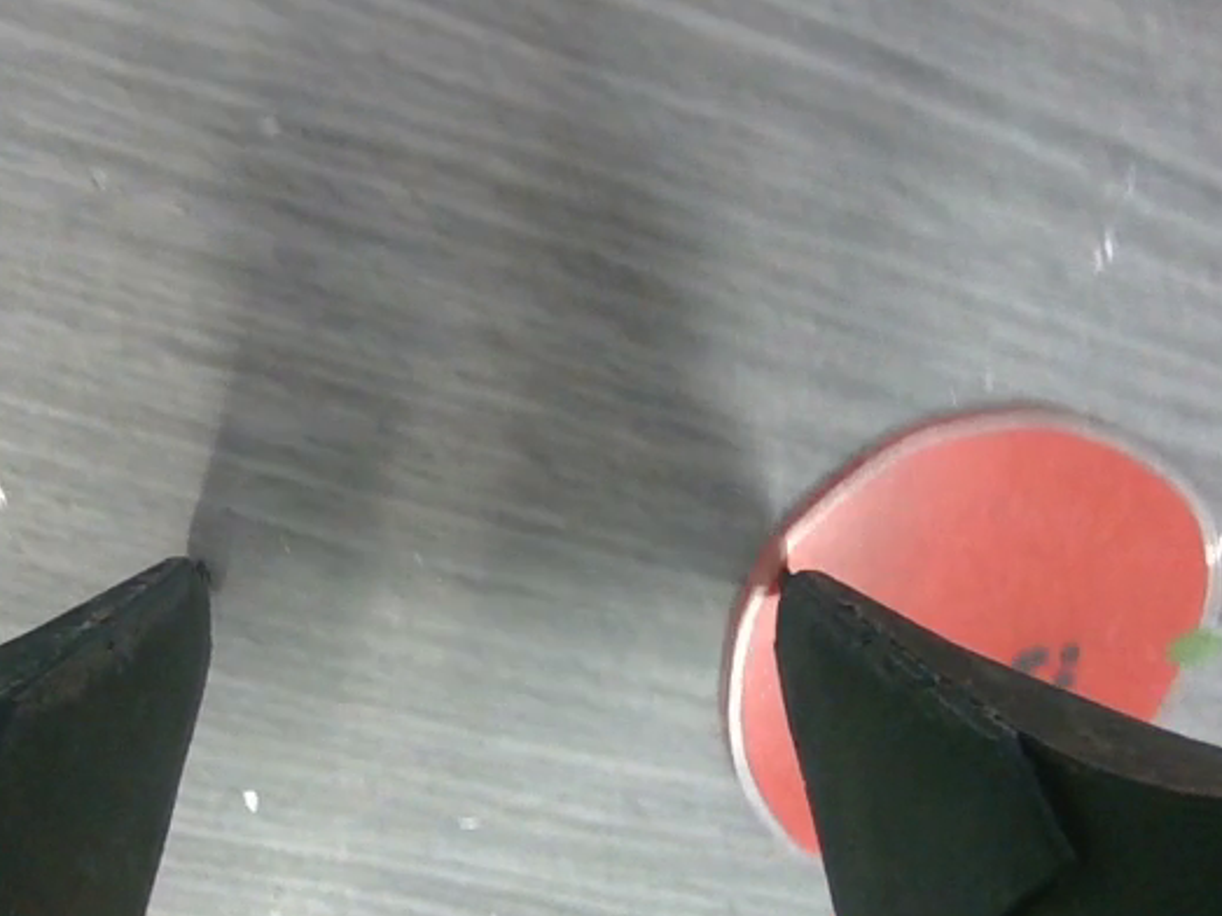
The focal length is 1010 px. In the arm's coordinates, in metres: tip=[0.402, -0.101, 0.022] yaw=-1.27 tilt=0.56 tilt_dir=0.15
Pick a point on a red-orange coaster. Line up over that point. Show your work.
Red-orange coaster: at (1005, 524)
Going straight down, the gripper lands at: (486, 572)
Gap right in the image: about 0.081 m
Gap up in the image: about 0.005 m
Image right, in the arm's axes = (cos(yaw), sin(yaw)) = (cos(-1.27), sin(-1.27)) = (0.296, -0.955)
Image up, in the arm's axes = (-sin(yaw), cos(yaw)) = (0.955, 0.296)
Move = gap right * image right + gap up * image up = 0.081 * (0.296, -0.955) + 0.005 * (0.955, 0.296) = (0.029, -0.076) m
Target = tip + move = (0.402, -0.101) + (0.029, -0.076) = (0.431, -0.177) m
Length of the move = sqrt(0.029^2 + (-0.076)^2) = 0.081 m
Already lined up (within 0.02 m)? 0.081 >= 0.02, so no
